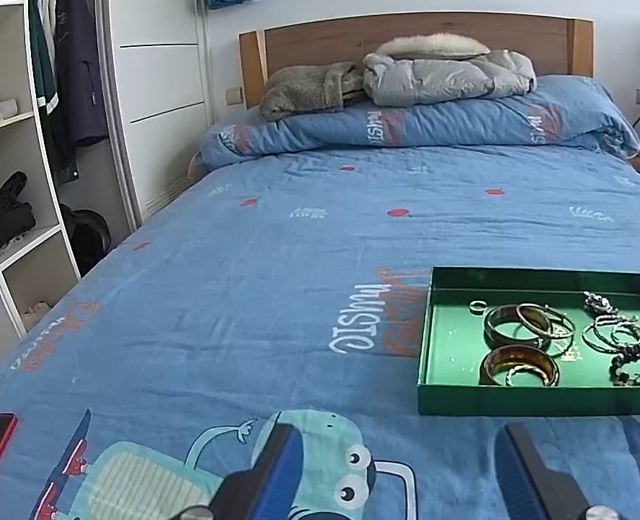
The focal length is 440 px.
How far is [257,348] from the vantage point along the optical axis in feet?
1.623

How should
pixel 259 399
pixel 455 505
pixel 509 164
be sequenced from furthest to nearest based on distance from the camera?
pixel 509 164 > pixel 259 399 > pixel 455 505

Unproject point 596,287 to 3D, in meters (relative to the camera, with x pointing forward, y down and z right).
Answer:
(0.478, 0.027, 0.344)

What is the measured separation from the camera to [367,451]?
1.117 feet

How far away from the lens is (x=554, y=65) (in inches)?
63.31

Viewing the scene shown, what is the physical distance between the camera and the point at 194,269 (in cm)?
74.2

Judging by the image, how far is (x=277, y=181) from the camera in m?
1.210

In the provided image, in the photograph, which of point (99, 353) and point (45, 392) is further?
point (99, 353)

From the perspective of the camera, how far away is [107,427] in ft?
1.373

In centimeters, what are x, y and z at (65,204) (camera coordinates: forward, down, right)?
(158.9, -25.1, -105.0)

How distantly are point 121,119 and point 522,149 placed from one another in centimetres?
139.8

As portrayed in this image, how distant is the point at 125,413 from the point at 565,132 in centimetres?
149.3

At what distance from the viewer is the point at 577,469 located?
0.274 meters

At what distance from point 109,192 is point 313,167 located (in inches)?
33.21

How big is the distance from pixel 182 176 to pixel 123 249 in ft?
3.265

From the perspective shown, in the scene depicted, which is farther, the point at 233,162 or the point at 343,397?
the point at 233,162

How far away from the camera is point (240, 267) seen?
0.712 meters

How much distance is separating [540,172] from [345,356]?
2.912 ft

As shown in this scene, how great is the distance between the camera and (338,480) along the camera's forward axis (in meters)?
0.320

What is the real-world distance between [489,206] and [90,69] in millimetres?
1372

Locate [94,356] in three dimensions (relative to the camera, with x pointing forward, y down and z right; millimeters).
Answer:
(550, 122, -320)

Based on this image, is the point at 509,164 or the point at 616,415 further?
the point at 509,164

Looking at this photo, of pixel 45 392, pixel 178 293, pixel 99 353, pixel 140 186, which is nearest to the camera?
pixel 45 392
